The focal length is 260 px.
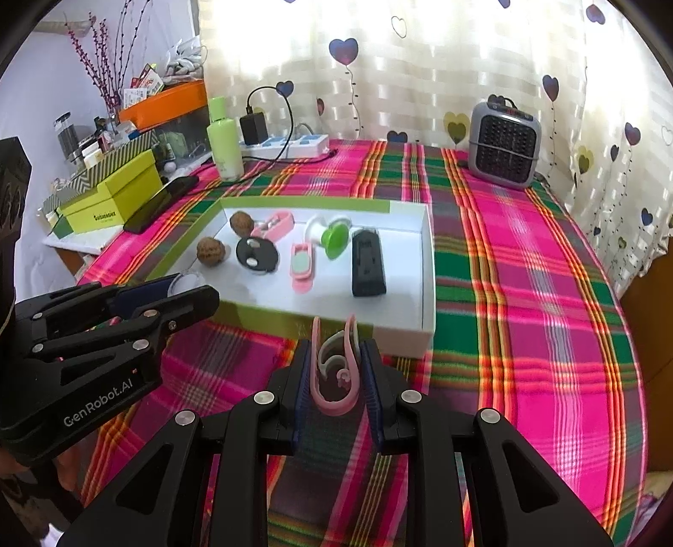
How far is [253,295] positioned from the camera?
21.9 cm

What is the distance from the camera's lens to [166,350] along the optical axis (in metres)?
0.184

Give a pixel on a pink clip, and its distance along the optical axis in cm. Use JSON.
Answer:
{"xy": [336, 373], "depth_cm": 12.0}

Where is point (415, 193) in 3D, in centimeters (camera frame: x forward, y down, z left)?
(32.1, -10.4, -10.3)

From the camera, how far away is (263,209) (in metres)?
0.286

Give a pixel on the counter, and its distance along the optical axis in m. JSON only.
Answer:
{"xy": [527, 294], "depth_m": 0.196}

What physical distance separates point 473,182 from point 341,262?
27.5 centimetres

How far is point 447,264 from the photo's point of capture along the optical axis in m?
0.230

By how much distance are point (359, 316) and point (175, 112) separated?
614mm

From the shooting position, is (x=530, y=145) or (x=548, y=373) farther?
(x=530, y=145)

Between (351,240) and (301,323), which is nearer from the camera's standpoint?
(301,323)

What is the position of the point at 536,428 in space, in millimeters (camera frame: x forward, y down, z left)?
(115, 103, -137)

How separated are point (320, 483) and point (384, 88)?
60.9 cm

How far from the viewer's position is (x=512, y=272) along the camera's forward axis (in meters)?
0.216

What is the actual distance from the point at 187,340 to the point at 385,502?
0.628 ft

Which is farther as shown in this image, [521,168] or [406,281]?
[521,168]

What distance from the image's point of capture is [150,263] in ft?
0.889

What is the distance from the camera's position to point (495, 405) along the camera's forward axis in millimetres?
134

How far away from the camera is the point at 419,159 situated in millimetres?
420
